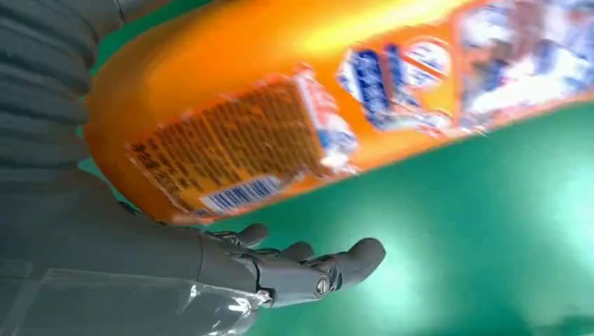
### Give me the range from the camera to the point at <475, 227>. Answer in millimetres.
About 238 millimetres.

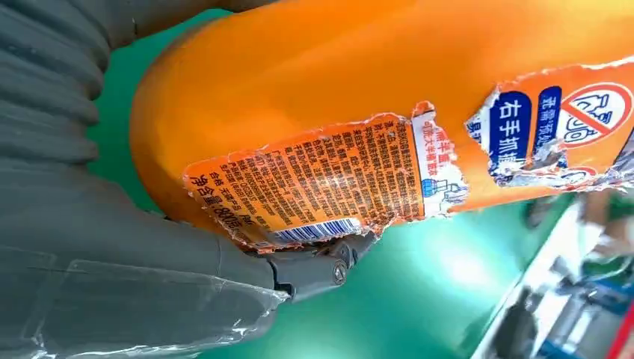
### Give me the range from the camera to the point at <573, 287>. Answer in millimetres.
About 744 millimetres.

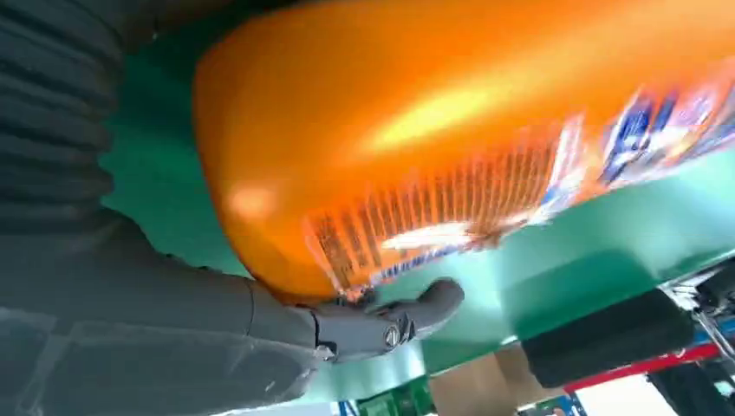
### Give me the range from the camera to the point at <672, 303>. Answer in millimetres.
About 590 millimetres.

